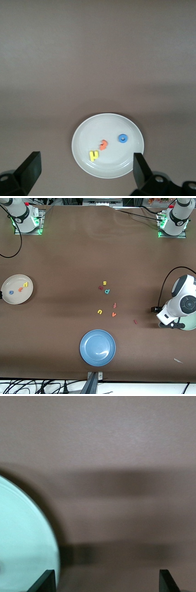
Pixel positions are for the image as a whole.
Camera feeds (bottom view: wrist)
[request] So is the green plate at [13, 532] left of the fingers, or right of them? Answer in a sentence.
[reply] Measured against the claw, the green plate at [13, 532] lies left.
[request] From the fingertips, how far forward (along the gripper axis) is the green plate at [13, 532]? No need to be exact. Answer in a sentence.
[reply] The forward distance from the fingertips along the tool axis to the green plate at [13, 532] is 3 cm.
